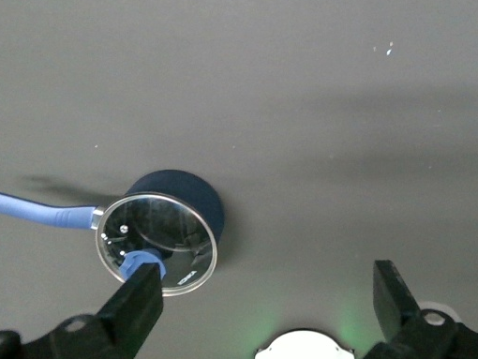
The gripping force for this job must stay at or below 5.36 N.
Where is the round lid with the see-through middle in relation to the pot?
On top of the pot
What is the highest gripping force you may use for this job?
5.36 N
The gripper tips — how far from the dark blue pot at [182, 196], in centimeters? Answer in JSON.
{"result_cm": 37.3}
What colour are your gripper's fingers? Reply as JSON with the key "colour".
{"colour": "black"}
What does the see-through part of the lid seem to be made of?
It seems to be made of clear glass.
